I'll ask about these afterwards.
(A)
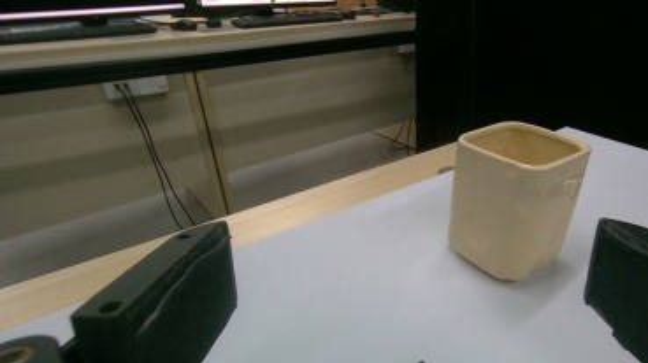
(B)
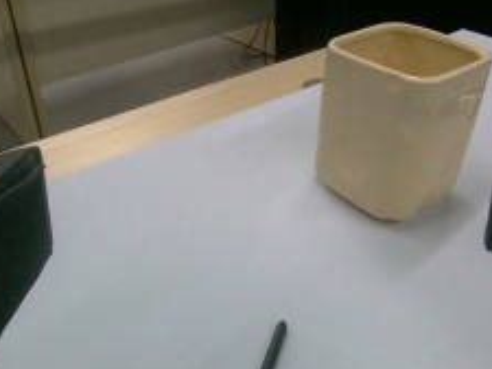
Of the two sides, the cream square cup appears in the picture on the right.
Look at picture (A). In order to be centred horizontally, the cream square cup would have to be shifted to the left.
